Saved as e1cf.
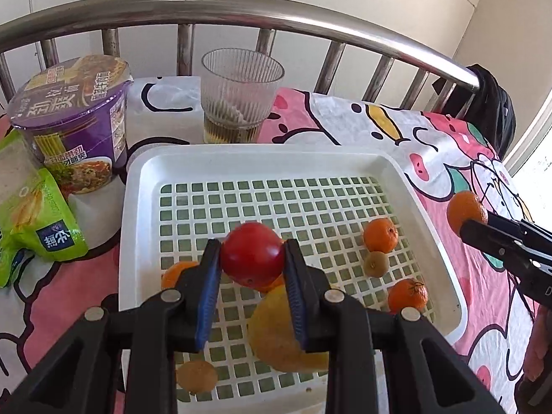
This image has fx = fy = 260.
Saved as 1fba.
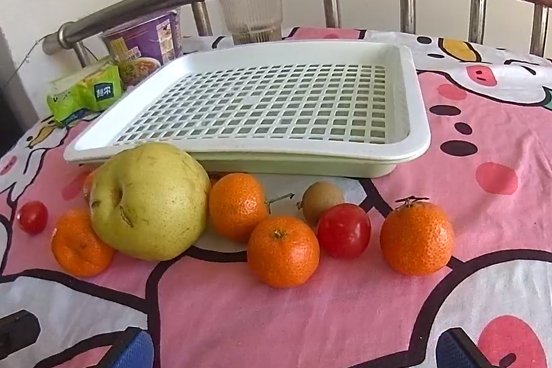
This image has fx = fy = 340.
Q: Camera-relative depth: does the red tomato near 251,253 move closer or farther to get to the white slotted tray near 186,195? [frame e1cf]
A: farther
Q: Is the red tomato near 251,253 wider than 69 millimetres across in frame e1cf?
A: No
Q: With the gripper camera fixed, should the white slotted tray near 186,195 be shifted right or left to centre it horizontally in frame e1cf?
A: right
